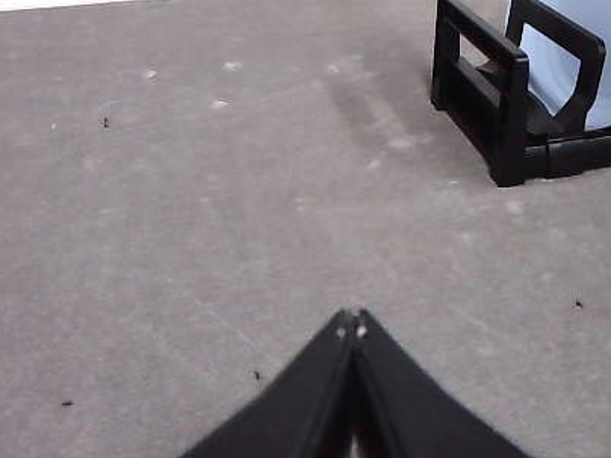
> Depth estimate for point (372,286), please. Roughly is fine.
about 322 mm
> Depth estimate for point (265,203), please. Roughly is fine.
about 383 mm
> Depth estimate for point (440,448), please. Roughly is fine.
about 82 mm
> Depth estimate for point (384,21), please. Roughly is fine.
about 626 mm
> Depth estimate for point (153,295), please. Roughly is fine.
about 324 mm
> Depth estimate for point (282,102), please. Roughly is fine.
about 491 mm
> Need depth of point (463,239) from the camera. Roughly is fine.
about 348 mm
